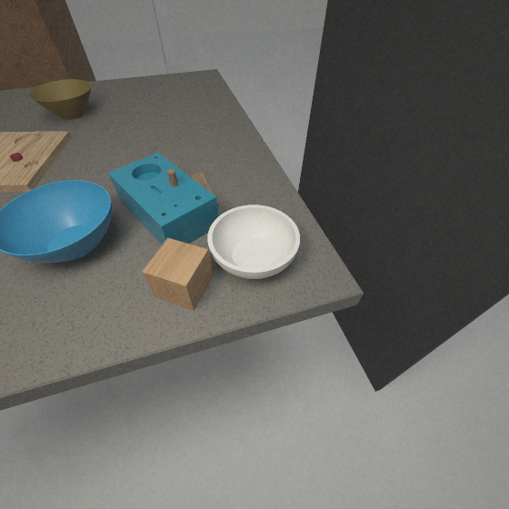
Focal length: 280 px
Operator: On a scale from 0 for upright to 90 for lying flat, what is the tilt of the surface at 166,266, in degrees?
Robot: ~90 degrees
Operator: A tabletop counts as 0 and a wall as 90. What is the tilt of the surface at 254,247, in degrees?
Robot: ~0 degrees
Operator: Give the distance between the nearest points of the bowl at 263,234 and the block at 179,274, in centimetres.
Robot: ~0.4 centimetres
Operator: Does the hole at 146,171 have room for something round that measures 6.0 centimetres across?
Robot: nope
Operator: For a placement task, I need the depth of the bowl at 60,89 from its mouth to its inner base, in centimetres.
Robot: ~4.2 centimetres
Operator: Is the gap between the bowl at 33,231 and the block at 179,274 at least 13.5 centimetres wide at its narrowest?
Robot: nope
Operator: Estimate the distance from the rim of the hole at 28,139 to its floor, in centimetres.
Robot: ~0.4 centimetres
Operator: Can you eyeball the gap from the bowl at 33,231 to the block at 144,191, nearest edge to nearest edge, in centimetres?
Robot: ~1.9 centimetres
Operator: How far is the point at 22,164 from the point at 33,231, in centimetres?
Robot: ~18.2 centimetres
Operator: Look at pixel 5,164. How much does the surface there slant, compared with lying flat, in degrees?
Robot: ~0 degrees
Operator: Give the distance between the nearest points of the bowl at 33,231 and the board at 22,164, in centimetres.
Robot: ~9.7 centimetres
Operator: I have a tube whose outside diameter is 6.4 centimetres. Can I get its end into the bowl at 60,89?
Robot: yep
